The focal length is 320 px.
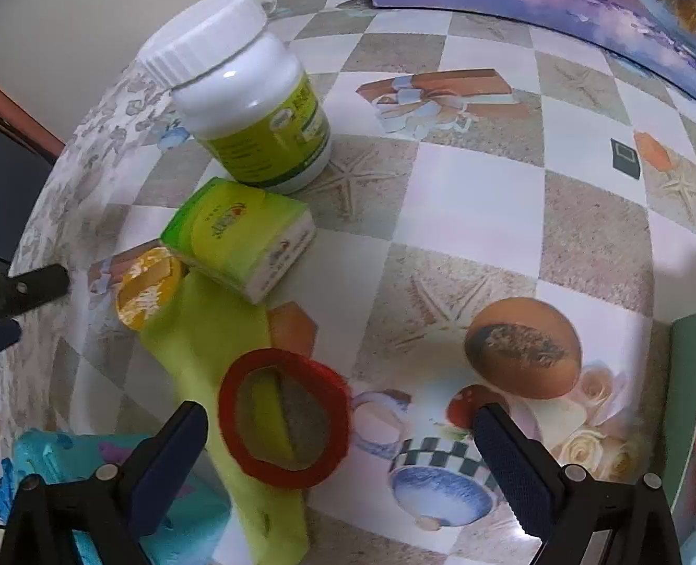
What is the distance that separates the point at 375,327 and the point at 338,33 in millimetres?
244

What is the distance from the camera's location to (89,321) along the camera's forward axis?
18.2cm

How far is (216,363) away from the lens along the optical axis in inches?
5.43

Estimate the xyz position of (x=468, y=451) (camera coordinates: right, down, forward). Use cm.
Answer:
(4.7, 6.4, 10.5)

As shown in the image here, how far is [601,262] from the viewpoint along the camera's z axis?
0.112 meters

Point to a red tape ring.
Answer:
[285, 417]

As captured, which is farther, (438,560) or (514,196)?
(514,196)

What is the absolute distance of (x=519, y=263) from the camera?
12.3 cm

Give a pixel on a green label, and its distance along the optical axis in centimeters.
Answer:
(269, 145), 12.4 centimeters

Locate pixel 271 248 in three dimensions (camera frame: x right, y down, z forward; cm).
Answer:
(-3.0, -1.4, 12.6)

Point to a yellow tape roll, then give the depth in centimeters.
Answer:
(150,289), 14.7 centimeters

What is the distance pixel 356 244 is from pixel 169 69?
107mm

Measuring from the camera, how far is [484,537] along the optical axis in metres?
0.090

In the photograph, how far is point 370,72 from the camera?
182 millimetres

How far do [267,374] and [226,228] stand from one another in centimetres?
6.5

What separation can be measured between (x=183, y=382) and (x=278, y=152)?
0.391ft

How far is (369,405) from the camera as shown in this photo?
0.396 feet

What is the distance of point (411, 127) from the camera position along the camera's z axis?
158 mm

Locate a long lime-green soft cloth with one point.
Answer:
(228, 360)

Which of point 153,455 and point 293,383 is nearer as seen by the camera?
point 153,455

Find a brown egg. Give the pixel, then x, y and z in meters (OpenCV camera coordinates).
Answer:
(523,347), at (0.070, 0.024, 0.112)

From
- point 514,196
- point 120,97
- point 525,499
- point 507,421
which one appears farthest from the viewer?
point 120,97
